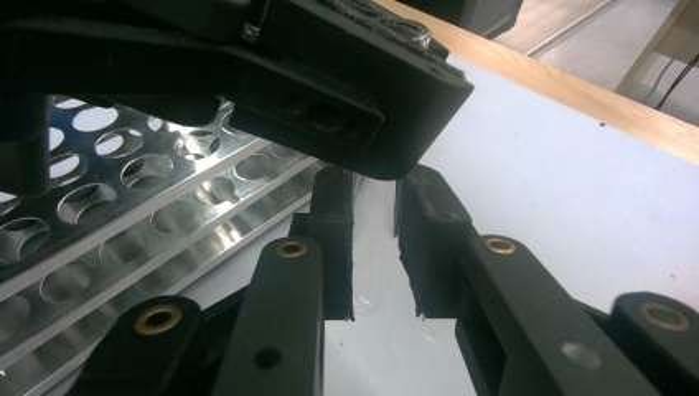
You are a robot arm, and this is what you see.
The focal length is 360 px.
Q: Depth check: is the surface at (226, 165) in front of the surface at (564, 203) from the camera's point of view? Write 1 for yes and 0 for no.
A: 1
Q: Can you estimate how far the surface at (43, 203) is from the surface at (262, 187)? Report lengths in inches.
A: Around 3.4 inches, point to point.
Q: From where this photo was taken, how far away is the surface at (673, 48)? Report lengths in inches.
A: I'd say 43.0 inches.
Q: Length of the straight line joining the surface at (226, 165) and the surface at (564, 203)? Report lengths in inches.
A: Just about 8.6 inches.
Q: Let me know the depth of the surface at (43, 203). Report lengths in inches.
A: 5.2 inches or so.
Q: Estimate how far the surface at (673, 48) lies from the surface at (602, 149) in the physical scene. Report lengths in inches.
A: 47.6 inches
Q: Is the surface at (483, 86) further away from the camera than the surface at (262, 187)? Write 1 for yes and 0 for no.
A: 1
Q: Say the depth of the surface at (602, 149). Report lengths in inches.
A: That's 11.0 inches.
